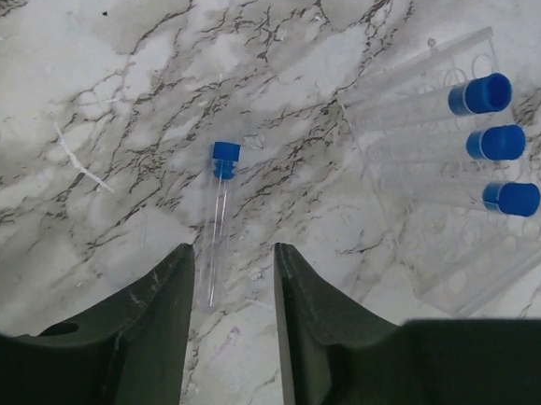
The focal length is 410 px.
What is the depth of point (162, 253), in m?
0.197
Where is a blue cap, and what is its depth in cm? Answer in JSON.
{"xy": [495, 145], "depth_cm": 14.4}
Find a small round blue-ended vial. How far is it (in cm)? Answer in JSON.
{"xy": [226, 154], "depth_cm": 19.0}
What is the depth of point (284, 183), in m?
0.212
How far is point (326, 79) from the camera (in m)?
0.213
